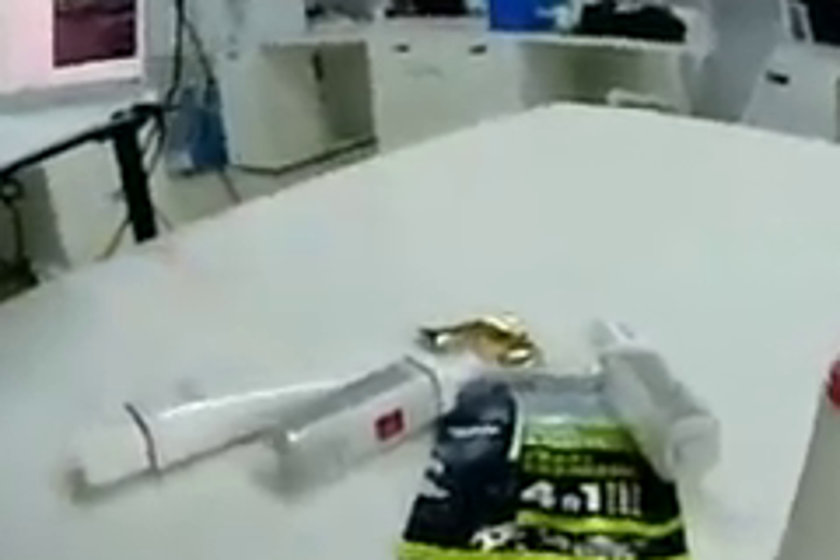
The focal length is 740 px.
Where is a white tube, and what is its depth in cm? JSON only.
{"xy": [155, 439], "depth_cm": 35.2}
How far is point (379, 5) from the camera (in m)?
4.360
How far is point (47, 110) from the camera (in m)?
0.747
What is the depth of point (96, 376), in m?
0.469
